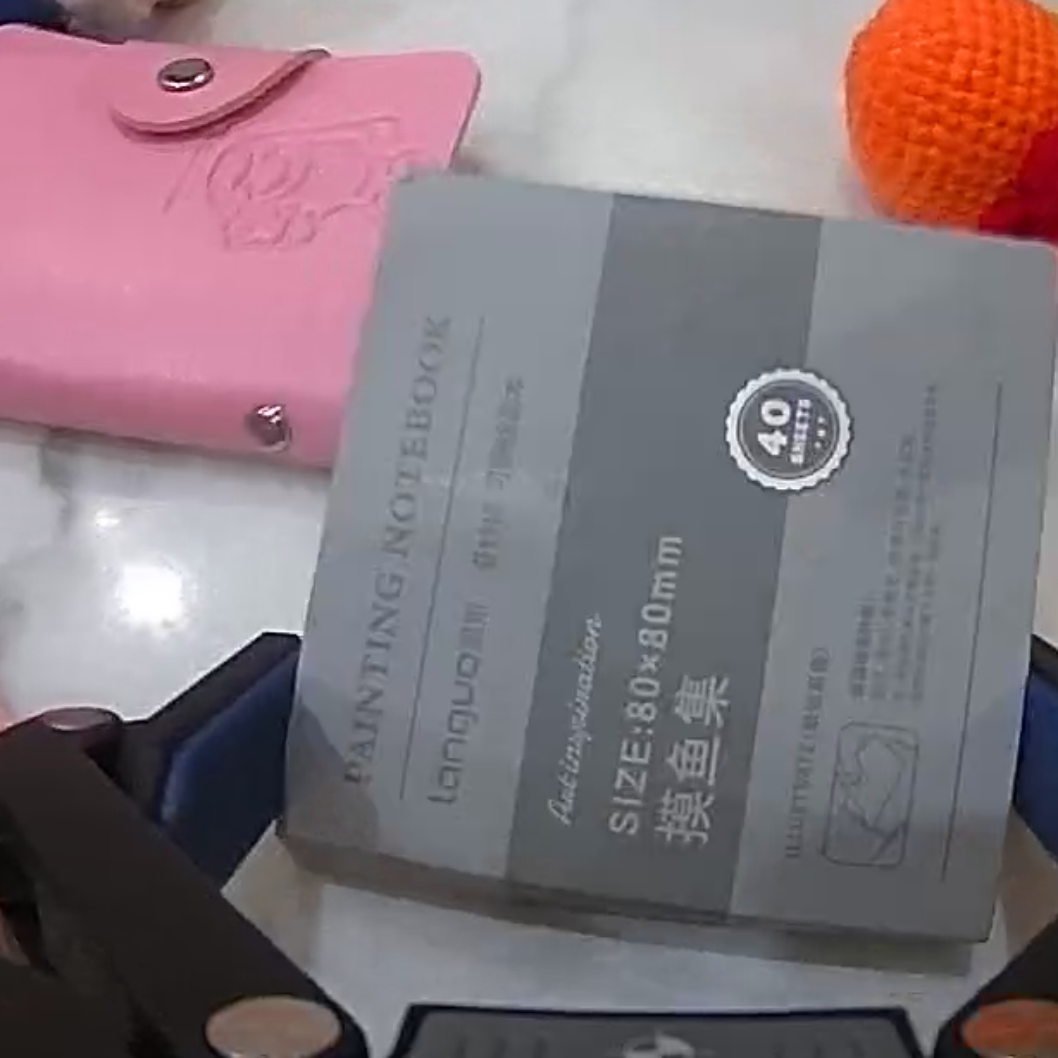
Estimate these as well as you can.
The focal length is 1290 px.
Let's figure out how wide the grey square painting notebook is. (in centimeters) Round it. Digits only.
Answer:
8
